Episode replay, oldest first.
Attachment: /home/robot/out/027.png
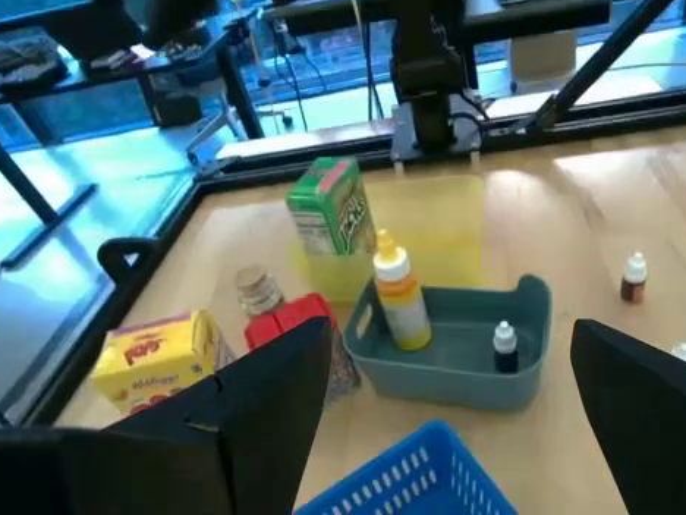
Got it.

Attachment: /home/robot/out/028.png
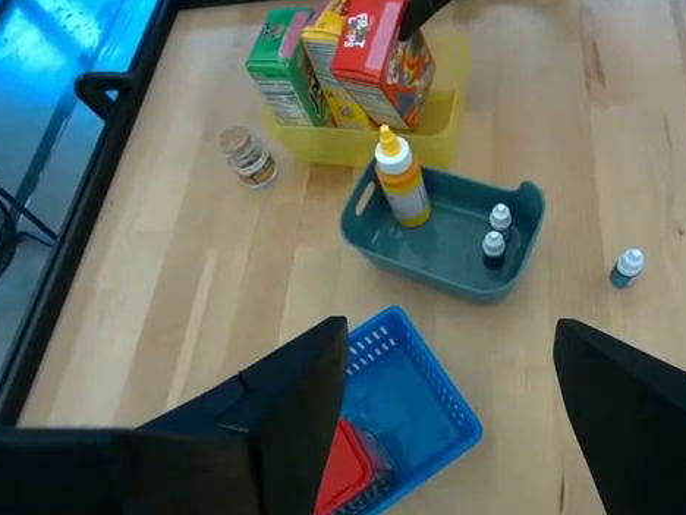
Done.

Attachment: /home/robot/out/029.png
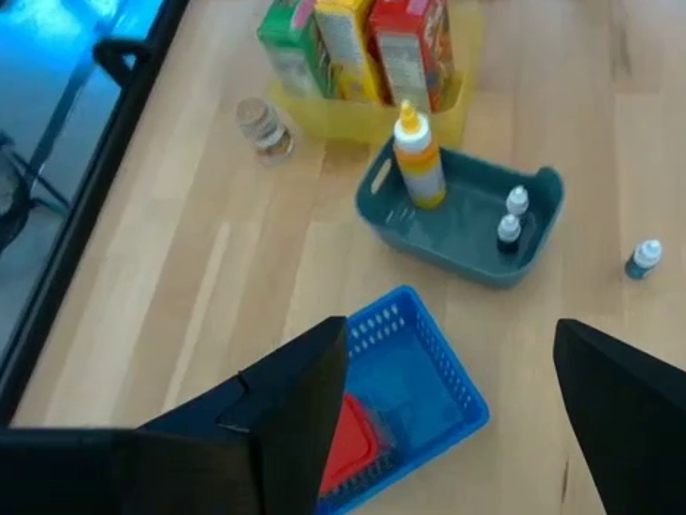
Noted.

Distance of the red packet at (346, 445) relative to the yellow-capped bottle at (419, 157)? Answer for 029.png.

It's about 0.216 meters.

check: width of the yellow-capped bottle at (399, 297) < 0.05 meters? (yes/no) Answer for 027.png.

Yes

